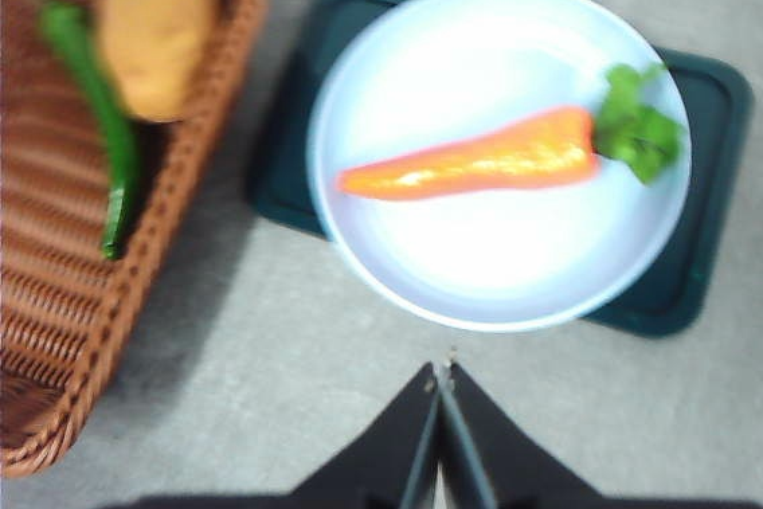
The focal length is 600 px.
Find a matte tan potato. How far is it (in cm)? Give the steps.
Pixel: (156, 7)
Endpoints: (95, 26), (209, 36)
Apparent size = √((209 − 95)² + (36 − 26)²) = 114 px
Physical size ≈ 5.9 cm
Depth = focal length × physical size / apparent size = 600 × 5.9 / 114 = 31.1 cm
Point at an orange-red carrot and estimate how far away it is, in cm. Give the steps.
Pixel: (544, 149)
Endpoints: (381, 199), (590, 137)
Apparent size = √((590 − 381)² + (199 − 137)²) = 218 px
Physical size ≈ 11.2 cm
Depth = focal length × physical size / apparent size = 600 × 11.2 / 218 = 30.8 cm
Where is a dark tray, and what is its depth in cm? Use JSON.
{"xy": [661, 304], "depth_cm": 31.5}
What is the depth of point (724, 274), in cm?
32.1
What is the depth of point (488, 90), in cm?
34.7
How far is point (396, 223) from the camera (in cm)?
33.6
